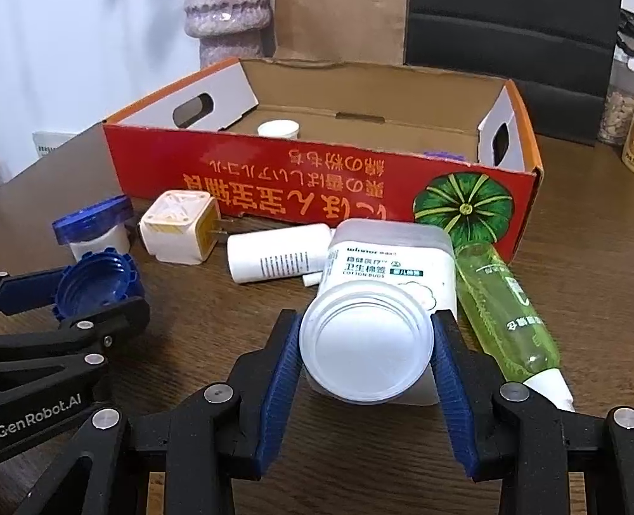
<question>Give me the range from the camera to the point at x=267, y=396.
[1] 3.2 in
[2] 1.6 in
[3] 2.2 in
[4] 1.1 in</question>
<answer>1</answer>
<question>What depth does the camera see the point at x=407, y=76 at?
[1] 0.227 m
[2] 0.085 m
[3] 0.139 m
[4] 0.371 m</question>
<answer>4</answer>
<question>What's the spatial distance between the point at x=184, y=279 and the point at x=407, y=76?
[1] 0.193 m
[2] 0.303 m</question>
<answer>2</answer>
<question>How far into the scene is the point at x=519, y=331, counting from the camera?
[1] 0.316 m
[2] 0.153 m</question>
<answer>2</answer>
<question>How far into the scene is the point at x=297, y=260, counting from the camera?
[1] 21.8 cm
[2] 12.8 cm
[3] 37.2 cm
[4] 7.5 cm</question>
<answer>1</answer>
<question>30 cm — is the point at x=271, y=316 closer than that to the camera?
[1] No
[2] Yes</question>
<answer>2</answer>
